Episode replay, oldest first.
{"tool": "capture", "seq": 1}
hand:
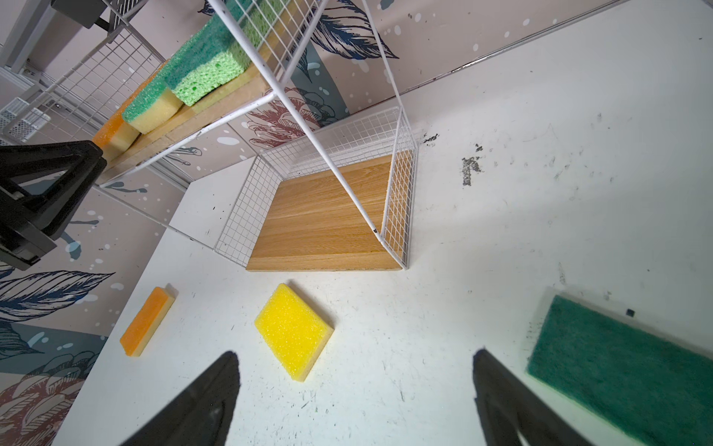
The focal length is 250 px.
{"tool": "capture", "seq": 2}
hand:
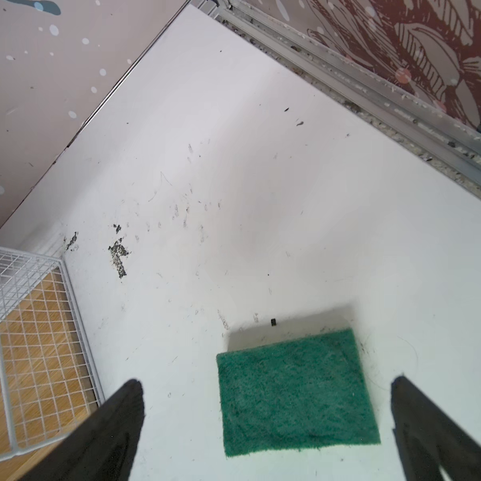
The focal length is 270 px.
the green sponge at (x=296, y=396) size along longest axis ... 4 in
